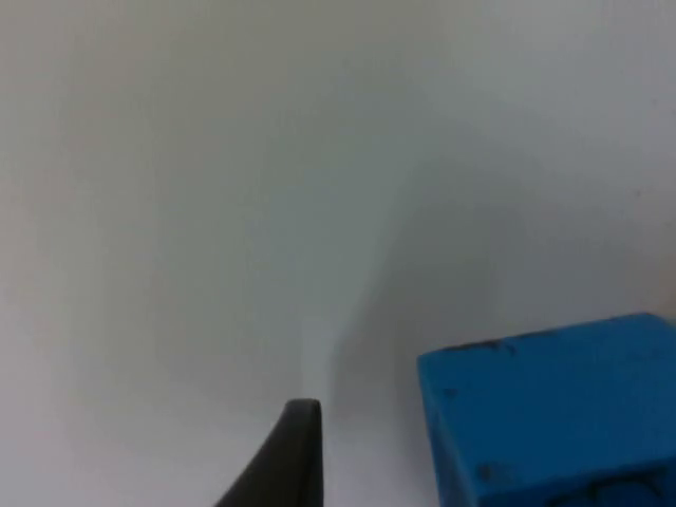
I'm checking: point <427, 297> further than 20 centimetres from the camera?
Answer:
no
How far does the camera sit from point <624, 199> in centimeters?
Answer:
13.3 centimetres
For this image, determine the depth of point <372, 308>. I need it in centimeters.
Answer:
13.5 centimetres
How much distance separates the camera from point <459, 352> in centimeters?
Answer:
13.5 centimetres
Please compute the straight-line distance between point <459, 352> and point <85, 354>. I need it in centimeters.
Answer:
7.8 centimetres
